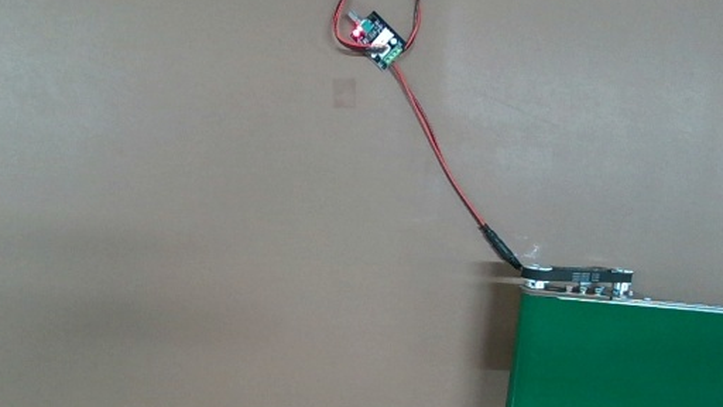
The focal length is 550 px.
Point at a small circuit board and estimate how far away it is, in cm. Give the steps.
Location: (370, 31)
Opposite edges: (357, 18), (396, 57)
Apparent size = √((396 − 357)² + (57 − 18)²) = 55 px
True size ≈ 5.5 cm
Depth = focal length × true size / apparent size = 550 × 5.5 / 55 = 55.0 cm
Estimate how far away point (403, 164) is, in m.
0.568
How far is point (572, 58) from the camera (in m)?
0.559
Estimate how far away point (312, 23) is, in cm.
55.1
